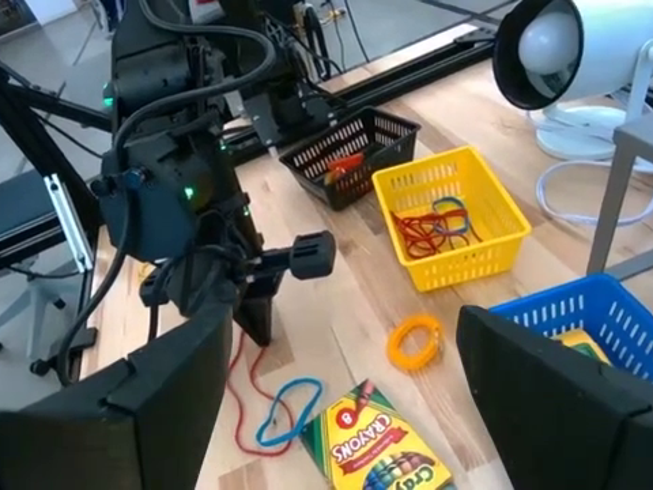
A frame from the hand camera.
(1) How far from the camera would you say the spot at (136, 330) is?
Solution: 50.4 cm.
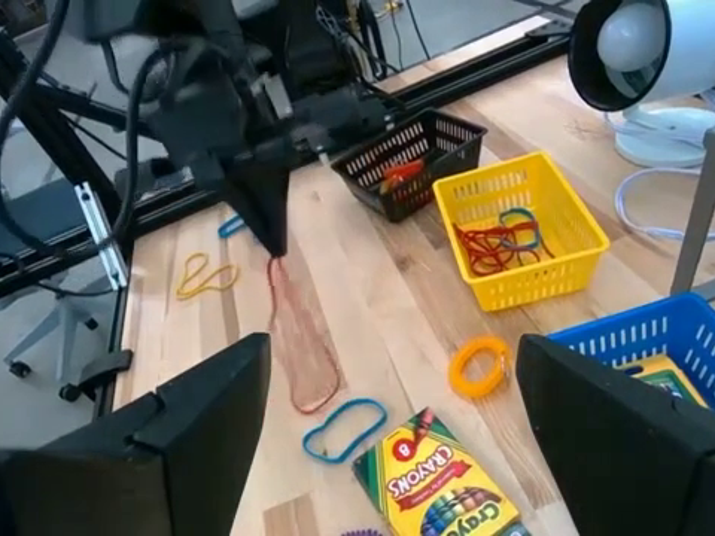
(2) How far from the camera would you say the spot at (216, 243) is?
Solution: 64.7 cm.
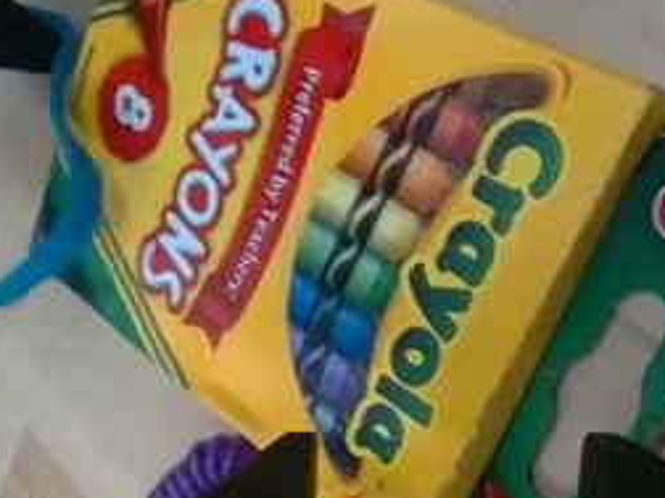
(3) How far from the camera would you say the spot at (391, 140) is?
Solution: 11.8 cm.
